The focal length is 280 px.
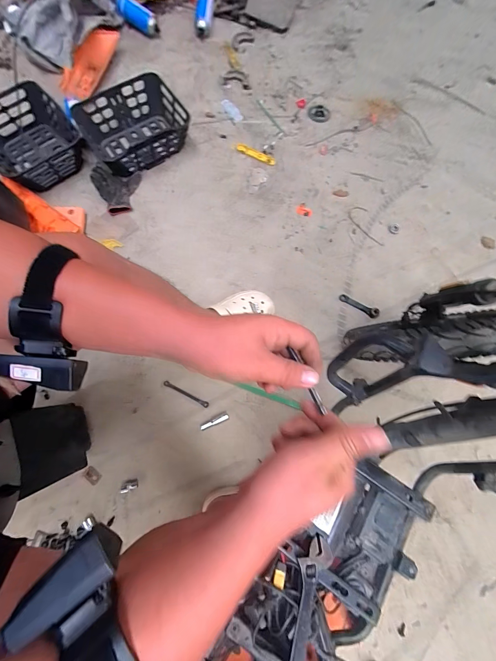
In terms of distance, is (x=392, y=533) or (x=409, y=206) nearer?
(x=392, y=533)

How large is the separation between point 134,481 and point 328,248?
2.886 ft

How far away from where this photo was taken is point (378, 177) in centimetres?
98.2

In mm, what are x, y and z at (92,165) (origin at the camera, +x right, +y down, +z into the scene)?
(-512, -544, 911)

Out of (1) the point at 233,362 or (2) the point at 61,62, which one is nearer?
(1) the point at 233,362

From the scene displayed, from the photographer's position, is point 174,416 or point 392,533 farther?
point 174,416

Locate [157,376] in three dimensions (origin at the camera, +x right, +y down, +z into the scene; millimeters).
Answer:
(-253, 129, 768)

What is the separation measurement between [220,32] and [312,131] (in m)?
0.65

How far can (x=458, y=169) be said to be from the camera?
3.306 feet

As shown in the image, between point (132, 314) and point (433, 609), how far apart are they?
3.172 feet

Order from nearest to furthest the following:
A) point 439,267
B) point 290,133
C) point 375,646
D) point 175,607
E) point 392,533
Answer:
point 175,607 → point 392,533 → point 375,646 → point 439,267 → point 290,133

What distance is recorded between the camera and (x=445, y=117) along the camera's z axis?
105.3 centimetres

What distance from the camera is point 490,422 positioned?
32.0cm

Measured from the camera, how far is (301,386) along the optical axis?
252 mm

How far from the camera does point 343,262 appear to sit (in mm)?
890

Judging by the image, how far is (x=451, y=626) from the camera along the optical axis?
651 mm

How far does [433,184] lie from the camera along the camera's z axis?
98.4cm

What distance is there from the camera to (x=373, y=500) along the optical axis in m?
0.48

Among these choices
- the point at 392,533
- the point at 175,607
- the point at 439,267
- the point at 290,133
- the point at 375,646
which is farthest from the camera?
the point at 290,133

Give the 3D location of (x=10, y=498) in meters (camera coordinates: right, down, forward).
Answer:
(-0.315, 0.223, 0.365)

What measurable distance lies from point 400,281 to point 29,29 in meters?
1.45

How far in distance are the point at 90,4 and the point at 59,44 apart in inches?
6.60

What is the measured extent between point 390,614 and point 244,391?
2.046 feet
